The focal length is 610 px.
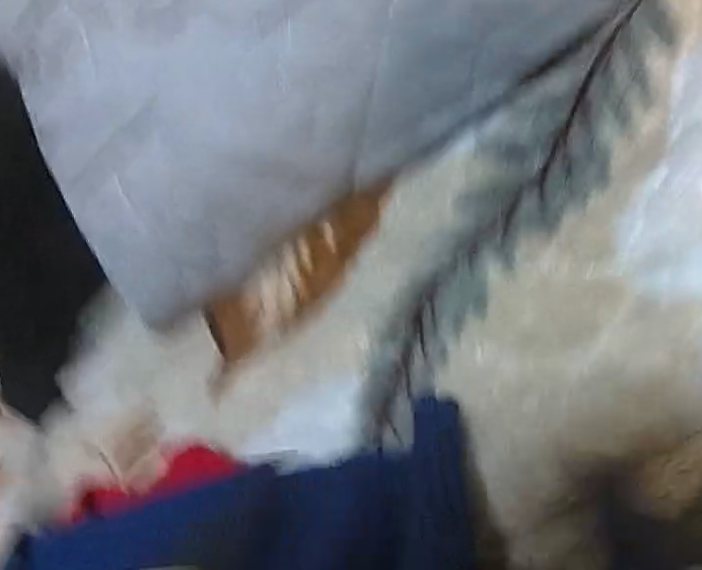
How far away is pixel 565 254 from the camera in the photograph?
18.3 centimetres

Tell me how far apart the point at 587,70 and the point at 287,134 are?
4.79 inches

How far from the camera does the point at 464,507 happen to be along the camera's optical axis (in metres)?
0.159

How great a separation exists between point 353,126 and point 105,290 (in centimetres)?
33.2

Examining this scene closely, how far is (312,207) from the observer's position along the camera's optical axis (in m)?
0.269

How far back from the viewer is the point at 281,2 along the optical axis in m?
0.227

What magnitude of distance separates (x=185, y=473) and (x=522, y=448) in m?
0.144

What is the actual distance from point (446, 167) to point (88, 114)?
0.183m

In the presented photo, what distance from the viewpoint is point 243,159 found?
253 millimetres

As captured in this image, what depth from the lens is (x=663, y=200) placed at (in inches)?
6.46

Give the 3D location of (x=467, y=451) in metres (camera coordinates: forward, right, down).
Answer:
(0.173, 0.034, 0.049)

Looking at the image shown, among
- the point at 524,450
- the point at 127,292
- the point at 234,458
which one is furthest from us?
the point at 127,292

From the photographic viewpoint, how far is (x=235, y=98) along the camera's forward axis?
24.3 centimetres

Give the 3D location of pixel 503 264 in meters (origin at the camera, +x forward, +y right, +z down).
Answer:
(0.199, 0.051, -0.007)

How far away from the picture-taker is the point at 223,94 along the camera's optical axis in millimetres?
245

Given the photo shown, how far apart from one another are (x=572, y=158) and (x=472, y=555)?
137 millimetres

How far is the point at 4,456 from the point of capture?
0.519 m

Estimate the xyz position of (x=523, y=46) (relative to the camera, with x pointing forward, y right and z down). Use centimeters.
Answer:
(21.6, 6.4, -9.3)

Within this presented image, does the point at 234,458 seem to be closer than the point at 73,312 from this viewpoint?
Yes

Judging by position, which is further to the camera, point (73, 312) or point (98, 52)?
point (73, 312)

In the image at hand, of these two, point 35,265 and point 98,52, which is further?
point 35,265

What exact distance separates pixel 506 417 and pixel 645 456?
46 mm

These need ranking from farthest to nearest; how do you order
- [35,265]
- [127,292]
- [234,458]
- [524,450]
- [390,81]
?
1. [35,265]
2. [127,292]
3. [234,458]
4. [390,81]
5. [524,450]
